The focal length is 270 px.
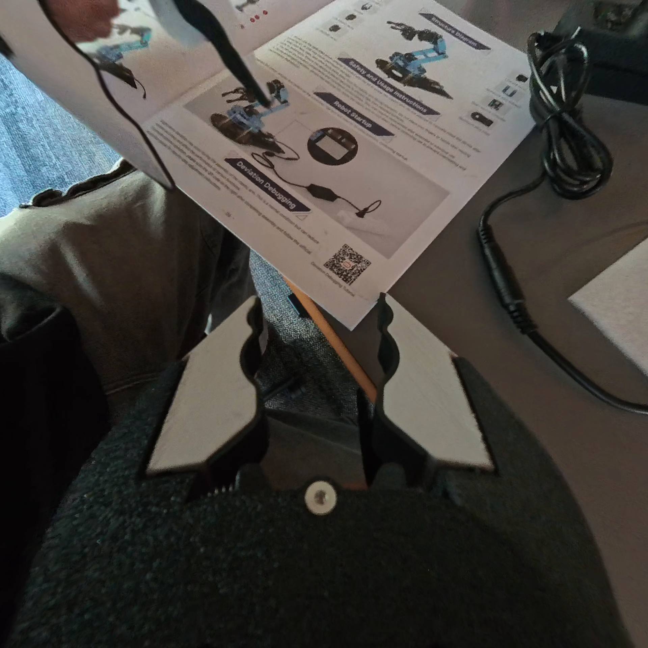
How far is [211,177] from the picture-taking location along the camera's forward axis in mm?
178

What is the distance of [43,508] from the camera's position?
17.0 cm

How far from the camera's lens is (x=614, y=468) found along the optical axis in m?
0.130

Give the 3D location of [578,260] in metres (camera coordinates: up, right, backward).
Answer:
(0.039, 0.155, -0.166)

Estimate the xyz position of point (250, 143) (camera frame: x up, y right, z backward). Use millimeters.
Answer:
(125, -51, -188)

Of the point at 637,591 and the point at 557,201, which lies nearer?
the point at 637,591

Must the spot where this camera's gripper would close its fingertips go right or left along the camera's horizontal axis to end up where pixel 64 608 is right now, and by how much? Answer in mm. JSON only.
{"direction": "left", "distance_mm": 39}

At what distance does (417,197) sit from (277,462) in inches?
8.88

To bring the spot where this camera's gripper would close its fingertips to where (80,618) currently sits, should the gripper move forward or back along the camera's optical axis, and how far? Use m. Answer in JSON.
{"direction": "back", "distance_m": 0.114}

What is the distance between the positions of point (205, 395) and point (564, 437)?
166 mm

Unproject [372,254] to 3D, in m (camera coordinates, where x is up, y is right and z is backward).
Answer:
(0.042, 0.029, -0.164)

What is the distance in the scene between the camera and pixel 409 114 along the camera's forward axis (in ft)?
0.662

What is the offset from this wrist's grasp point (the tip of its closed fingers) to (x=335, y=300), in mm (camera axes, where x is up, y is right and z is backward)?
(-2, 7, -3)

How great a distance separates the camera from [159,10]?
15.0 centimetres

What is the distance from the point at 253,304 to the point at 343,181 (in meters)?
0.113

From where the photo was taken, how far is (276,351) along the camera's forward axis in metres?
0.862

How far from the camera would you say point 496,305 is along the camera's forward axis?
0.511 ft

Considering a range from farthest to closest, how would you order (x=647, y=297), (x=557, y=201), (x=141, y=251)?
(x=141, y=251) → (x=557, y=201) → (x=647, y=297)

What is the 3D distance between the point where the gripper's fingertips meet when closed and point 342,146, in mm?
116

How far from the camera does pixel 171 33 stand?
16.3 centimetres

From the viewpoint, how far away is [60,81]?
112 mm

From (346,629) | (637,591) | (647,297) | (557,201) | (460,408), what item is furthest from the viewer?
(557,201)

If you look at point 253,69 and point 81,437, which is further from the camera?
point 81,437

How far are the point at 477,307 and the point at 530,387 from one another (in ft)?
0.160

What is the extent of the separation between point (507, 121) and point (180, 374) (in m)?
0.274

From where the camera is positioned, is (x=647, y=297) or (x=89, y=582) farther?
(x=647, y=297)

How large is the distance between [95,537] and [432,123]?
0.880 ft
